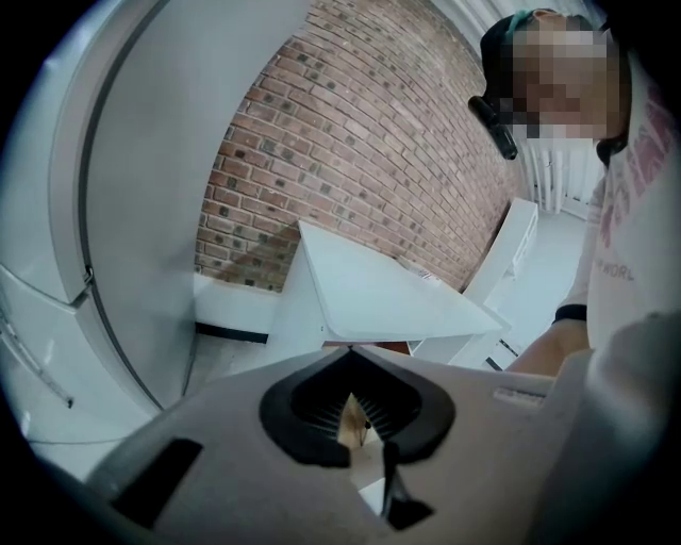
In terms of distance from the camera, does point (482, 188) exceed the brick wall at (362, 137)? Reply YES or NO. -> YES
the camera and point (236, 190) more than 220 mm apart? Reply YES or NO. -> YES
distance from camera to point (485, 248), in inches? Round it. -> roughly 54 in
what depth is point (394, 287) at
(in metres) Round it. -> roughly 0.44 m
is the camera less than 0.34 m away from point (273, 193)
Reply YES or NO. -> NO
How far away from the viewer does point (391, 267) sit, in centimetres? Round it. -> roughly 68 cm
